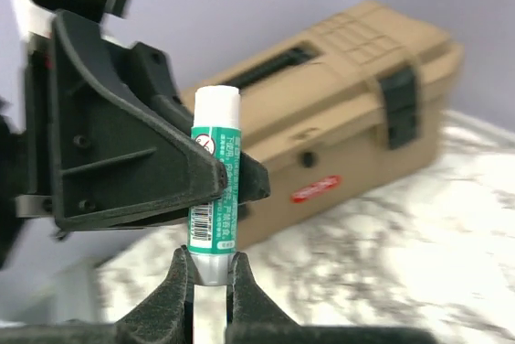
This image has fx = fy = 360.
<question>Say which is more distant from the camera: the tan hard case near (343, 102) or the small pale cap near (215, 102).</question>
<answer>tan hard case</answer>
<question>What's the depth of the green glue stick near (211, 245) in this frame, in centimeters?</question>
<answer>13.0</answer>
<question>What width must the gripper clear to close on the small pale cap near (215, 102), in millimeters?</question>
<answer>16</answer>
